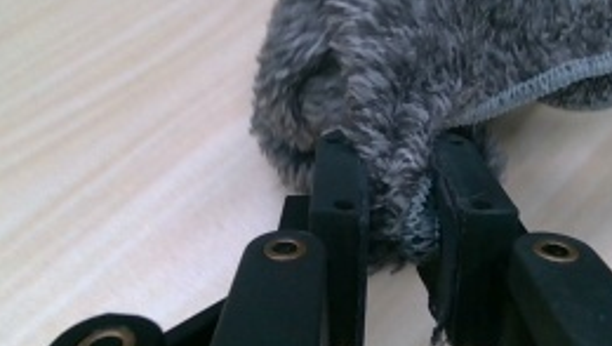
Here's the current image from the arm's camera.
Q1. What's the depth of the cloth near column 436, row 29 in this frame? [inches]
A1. approximately 4.1 in

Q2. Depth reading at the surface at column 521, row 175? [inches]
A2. approximately 6.7 in

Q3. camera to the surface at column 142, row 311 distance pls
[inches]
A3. approximately 6.4 in

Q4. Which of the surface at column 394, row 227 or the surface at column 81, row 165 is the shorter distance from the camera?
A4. the surface at column 394, row 227

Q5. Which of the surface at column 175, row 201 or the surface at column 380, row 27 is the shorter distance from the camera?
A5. the surface at column 380, row 27

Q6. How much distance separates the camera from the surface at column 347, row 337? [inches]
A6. approximately 3.2 in

